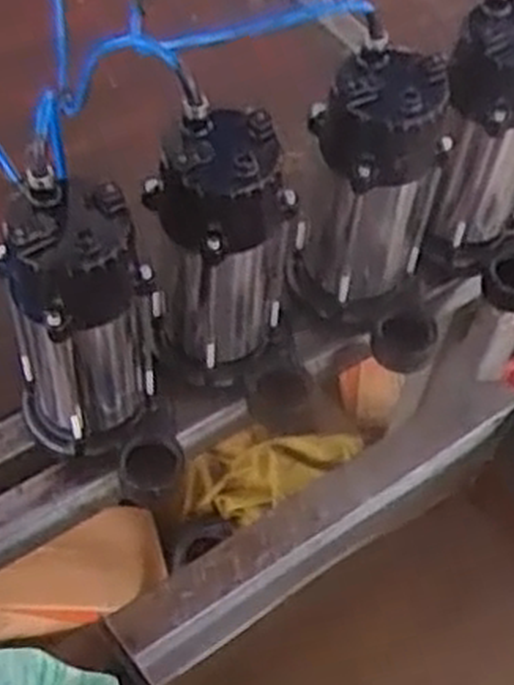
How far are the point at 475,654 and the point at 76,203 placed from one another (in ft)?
1.855

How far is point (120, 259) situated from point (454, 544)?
1.464 feet

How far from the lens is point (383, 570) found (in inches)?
37.08

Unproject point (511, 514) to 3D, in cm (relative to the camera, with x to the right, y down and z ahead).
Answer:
(23.4, 15.9, 92.9)

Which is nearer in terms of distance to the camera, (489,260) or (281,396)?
(281,396)

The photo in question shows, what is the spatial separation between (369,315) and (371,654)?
31.9 centimetres

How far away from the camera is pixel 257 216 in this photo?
732 millimetres

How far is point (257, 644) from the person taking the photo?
933 mm

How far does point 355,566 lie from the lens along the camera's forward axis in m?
0.942

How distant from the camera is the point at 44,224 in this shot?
2.176ft

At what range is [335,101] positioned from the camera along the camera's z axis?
790 millimetres

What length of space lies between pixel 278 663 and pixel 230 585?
0.656 ft

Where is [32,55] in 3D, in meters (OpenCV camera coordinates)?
(-0.288, -0.360, 1.331)

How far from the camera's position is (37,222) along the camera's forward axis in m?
0.665

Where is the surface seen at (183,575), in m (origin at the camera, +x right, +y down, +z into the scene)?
(-0.058, 0.185, 0.779)

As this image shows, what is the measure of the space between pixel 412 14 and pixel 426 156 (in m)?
0.501

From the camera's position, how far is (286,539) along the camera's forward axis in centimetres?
80.0

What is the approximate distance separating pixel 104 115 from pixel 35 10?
28.8 centimetres

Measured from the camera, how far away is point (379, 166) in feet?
2.620
